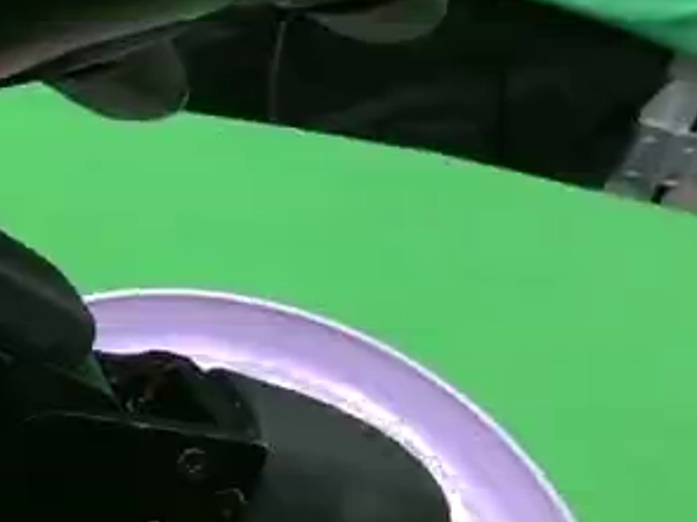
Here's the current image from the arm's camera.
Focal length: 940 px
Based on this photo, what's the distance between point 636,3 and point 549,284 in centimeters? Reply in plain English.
The Euclidean distance from point 636,3 to point 549,284 measures 50.2 cm.
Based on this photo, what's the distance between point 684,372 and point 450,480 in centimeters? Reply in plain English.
The Euclidean distance from point 684,372 to point 450,480 measures 16.7 cm.
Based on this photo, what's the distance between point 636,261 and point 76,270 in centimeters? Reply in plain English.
The Euclidean distance from point 636,261 to point 76,270 measures 30.1 cm.
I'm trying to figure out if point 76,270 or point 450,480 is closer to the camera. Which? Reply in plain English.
Between point 76,270 and point 450,480, the one more in the foreground is point 450,480.
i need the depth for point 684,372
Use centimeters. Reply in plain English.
Point 684,372 is at a depth of 42.4 cm.
